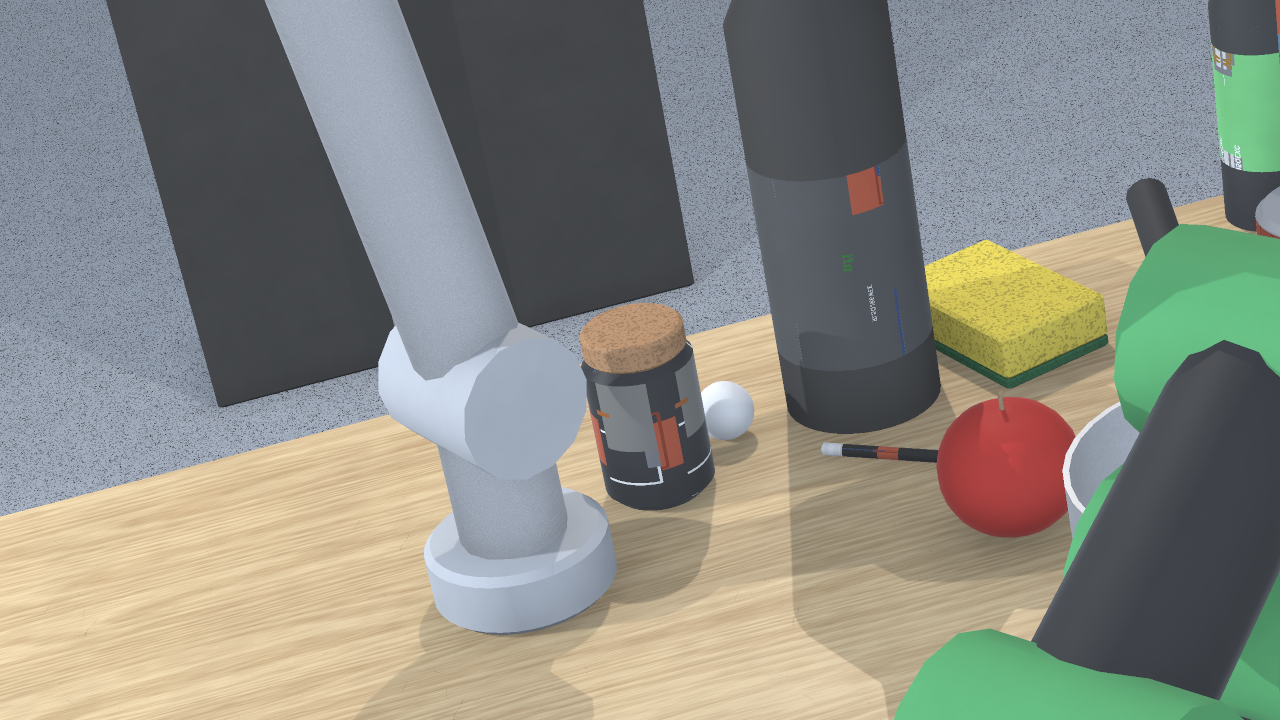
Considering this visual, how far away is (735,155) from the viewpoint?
357.3 centimetres

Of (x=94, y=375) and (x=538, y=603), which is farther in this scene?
(x=94, y=375)

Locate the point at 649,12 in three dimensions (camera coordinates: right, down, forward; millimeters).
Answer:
(14, -515, 4098)

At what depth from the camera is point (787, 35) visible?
1426 mm

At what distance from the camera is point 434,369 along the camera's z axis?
4.454 feet

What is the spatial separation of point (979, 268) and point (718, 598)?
12.33 inches

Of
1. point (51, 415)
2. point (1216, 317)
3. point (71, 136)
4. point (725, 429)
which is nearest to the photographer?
point (1216, 317)

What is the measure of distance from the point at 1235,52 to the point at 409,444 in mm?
533

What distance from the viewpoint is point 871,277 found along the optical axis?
148.8 centimetres

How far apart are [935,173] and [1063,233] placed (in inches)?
10.16

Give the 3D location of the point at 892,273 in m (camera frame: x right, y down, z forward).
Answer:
(0.136, -0.047, 1.493)

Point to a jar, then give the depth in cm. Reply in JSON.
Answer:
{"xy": [646, 406], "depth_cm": 145.7}

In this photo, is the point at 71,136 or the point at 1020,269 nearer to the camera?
the point at 1020,269

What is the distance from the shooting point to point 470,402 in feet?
4.397

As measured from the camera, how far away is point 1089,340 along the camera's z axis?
156.1cm

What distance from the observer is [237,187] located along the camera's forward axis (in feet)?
10.083

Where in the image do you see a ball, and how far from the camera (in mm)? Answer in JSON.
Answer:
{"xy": [727, 410], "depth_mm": 1528}

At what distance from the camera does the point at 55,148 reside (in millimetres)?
4024

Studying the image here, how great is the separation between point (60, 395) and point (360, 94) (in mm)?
2098
